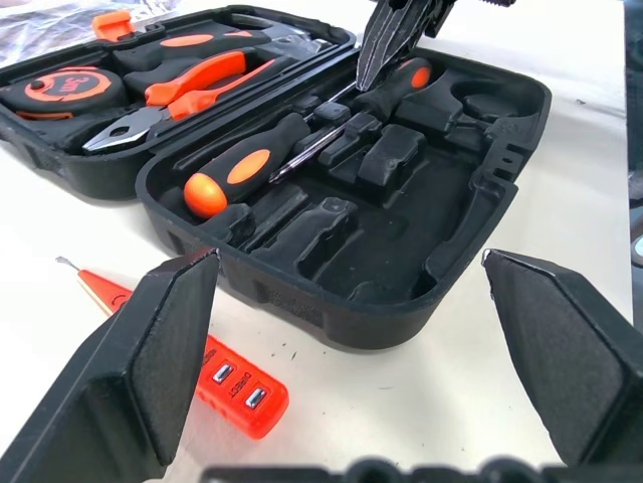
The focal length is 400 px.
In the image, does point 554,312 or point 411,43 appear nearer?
point 554,312

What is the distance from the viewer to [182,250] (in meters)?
0.166

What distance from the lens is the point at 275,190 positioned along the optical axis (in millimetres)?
193

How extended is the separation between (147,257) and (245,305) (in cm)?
5.4

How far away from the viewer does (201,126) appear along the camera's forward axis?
0.206 meters

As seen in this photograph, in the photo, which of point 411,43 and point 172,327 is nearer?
point 172,327

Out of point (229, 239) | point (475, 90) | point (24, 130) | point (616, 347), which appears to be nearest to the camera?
point (616, 347)

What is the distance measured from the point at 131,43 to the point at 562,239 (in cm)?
30.9

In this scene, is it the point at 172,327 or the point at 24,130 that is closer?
the point at 172,327

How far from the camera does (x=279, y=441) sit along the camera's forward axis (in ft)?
0.421

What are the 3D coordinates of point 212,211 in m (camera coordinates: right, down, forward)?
(-0.049, -0.014, 0.176)

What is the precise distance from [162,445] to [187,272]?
0.032 metres

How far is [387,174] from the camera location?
7.64 inches

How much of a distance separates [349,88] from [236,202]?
13.3 centimetres

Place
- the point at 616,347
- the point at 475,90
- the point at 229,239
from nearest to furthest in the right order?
1. the point at 616,347
2. the point at 229,239
3. the point at 475,90

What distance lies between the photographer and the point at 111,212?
0.203 metres

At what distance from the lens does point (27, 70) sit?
25.0cm

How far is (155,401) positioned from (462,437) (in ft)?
0.344

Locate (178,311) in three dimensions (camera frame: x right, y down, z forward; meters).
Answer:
(-0.027, 0.013, 0.074)

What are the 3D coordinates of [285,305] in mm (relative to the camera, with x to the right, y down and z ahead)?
(-14, 23, 146)

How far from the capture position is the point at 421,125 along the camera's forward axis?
236 millimetres

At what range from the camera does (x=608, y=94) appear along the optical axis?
0.311m

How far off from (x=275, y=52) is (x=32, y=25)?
22.2 centimetres
